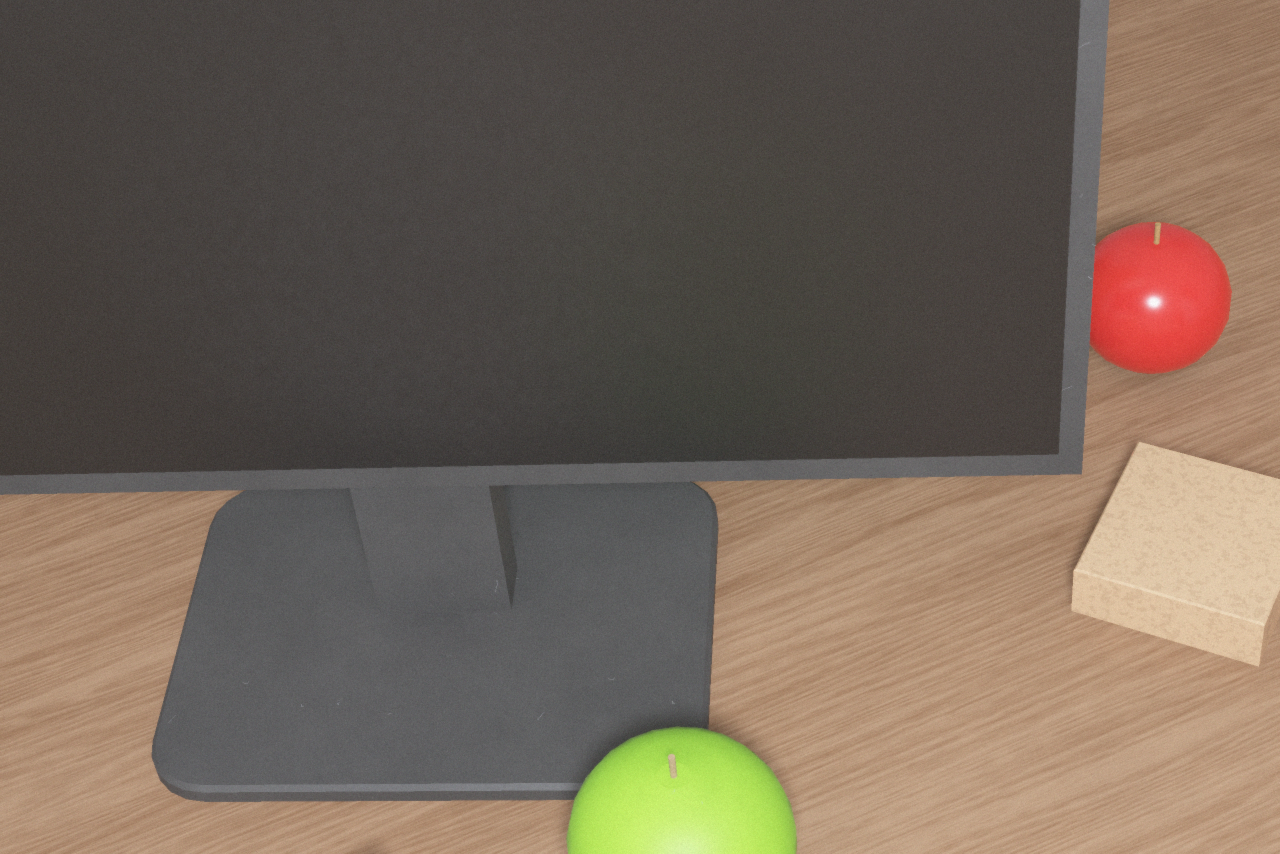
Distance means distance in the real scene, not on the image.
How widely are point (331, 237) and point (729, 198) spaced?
14.0 cm

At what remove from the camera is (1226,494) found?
3.165 feet

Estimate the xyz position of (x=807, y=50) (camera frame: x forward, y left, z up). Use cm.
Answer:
(76.4, -5.4, 12.1)

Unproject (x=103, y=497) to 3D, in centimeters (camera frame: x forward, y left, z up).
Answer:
(105.8, 23.9, -3.1)

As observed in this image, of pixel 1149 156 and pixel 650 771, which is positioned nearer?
pixel 650 771

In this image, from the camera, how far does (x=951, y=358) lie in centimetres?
85.0

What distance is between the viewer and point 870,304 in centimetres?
83.5

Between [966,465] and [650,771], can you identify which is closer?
[650,771]

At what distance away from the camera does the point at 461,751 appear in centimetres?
92.1

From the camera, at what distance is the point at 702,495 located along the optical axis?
1.012m

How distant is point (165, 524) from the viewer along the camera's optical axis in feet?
3.417

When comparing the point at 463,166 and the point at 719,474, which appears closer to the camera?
the point at 463,166

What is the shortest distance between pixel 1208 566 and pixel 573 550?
25.9 cm

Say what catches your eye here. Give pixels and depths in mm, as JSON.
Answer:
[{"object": "box", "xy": [1186, 554], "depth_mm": 943}]

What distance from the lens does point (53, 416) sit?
897 mm

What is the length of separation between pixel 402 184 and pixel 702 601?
24.4 cm

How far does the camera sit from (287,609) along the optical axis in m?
0.984

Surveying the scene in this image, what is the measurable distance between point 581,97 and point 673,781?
0.773 feet
